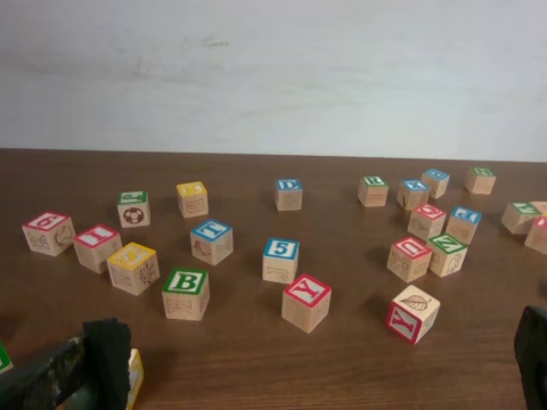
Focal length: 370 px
In the left-right direction, the red-edged block at (307, 294) is displaced from the claw by 0.3 cm to the left.
